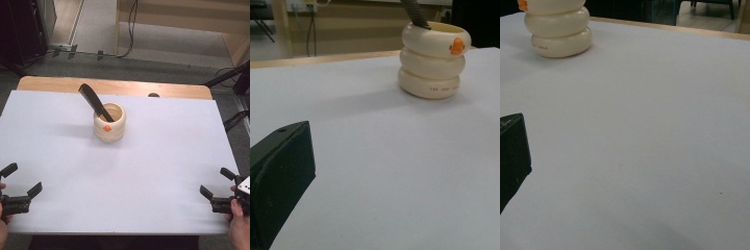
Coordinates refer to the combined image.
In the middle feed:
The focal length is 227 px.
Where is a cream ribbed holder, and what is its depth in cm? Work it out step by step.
Position in the image: (434, 62)
Opposite edges: (401, 57), (465, 64)
Apparent size = sqrt((465 - 401)**2 + (64 - 57)**2) = 64 px
Actual size ~ 9.7 cm
Depth = focal length * actual size / apparent size = 227 * 9.7 / 64 = 34.4 cm
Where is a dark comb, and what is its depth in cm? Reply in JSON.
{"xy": [415, 12], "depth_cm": 30.3}
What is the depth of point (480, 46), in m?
1.496
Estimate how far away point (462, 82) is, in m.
0.437
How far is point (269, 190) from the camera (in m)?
0.063
